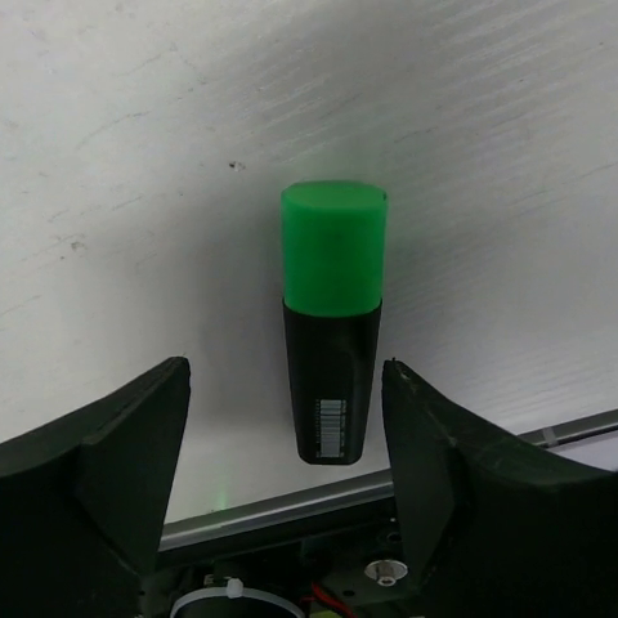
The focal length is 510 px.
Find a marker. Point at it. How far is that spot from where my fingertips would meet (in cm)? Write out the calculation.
Where the fingertips would meet: at (283, 370), depth ≈ 14.9 cm
Marker: at (335, 218), depth ≈ 12.0 cm
Forward = object depth − fingertip depth = 12.0 − 14.9 = -2.9 cm
Right of the fingertips ≈ 1.3 cm
Down from the fingertips ≈ -3.9 cm
Distance = √(forward² + right² + down²) = √((-2.9)² + 1.3² + (-3.9)²) = 5.0 cm
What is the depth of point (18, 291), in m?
0.156
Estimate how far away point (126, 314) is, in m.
0.160
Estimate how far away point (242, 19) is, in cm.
10.8
